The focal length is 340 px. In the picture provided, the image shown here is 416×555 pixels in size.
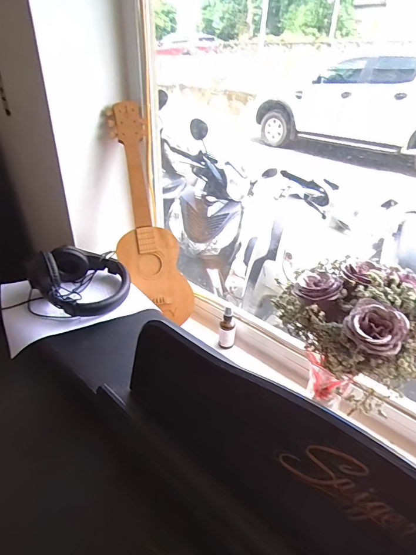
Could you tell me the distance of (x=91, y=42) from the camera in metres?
0.813

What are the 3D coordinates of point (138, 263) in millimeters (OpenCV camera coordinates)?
(-163, -34, 800)

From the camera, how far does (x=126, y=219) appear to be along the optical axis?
0.975 meters

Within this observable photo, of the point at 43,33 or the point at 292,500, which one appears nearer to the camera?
the point at 292,500

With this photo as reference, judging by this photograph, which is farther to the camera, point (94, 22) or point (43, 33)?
point (94, 22)

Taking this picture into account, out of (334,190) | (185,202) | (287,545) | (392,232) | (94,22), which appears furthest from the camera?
(392,232)

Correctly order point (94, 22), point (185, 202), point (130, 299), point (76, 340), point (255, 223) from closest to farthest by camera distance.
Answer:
point (76, 340) < point (130, 299) < point (94, 22) < point (185, 202) < point (255, 223)

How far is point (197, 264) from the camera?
5.694ft

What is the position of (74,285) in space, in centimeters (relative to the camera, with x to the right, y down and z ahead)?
(-28.8, 1.7, 73.4)

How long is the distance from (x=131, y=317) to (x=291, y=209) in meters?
1.929

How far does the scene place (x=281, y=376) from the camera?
0.830 metres

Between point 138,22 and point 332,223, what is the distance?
1.073m

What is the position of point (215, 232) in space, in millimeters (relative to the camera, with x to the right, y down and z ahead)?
(40, -227, 1722)

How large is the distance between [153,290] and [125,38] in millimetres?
575

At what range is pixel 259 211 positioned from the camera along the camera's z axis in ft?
8.216

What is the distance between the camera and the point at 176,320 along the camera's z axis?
32.69 inches

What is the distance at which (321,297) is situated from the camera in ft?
1.502

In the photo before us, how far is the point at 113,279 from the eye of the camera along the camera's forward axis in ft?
2.529

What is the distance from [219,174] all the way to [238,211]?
213mm

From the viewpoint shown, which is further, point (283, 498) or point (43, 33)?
point (43, 33)

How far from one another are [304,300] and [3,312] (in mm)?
563

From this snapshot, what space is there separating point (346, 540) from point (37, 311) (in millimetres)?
608

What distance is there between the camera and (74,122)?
793mm
